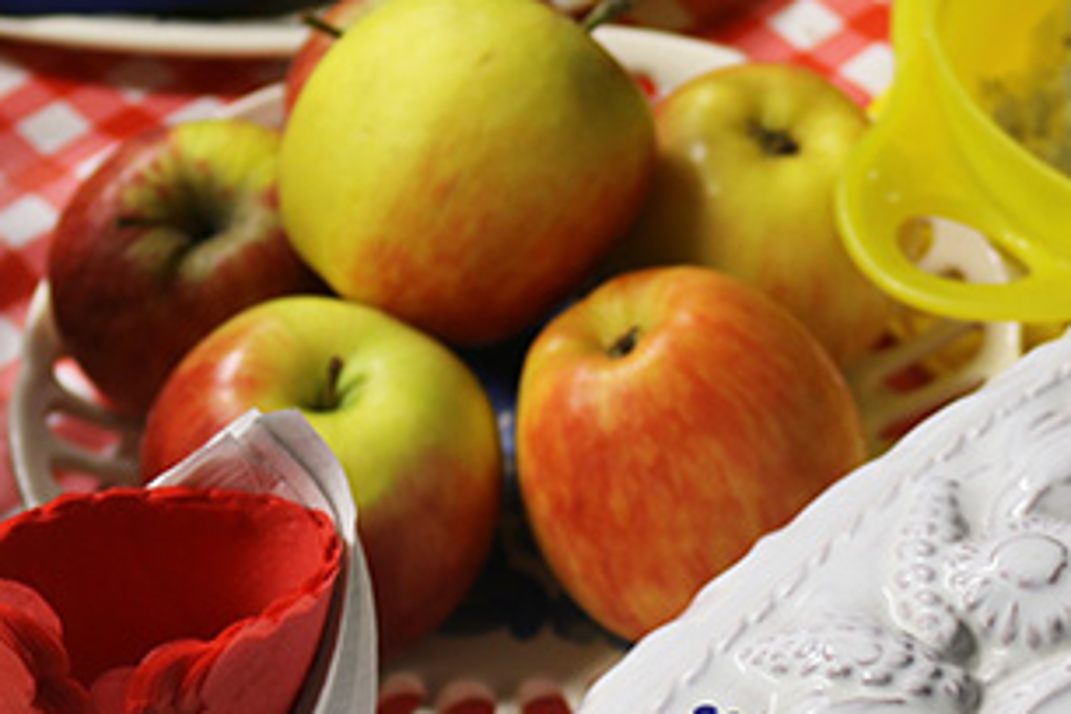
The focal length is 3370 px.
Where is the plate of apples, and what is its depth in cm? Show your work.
Pixel: (491, 323)
Edges: (36, 288), (1009, 358)
Apparent span = √((1009 - 36)² + (358 - 288)²) = 976 px
Physical span ≈ 22.1 cm
Distance from the camera = focal length · physical span / apparent span = 3370 · 22.1 / 976 = 76.3 cm
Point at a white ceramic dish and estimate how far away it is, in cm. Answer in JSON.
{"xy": [225, 29], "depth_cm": 90.3}
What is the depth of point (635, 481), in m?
0.723
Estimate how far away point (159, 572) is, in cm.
59.8
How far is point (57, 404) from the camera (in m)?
0.818
